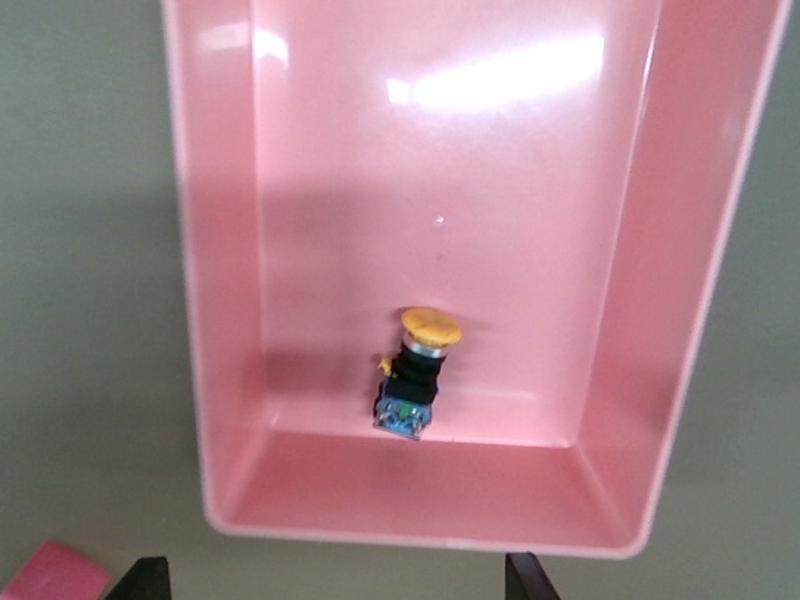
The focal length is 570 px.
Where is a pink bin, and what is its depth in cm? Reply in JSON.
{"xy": [522, 168], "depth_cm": 33.1}
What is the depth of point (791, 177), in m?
0.326
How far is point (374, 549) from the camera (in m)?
0.444
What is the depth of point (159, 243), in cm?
36.1
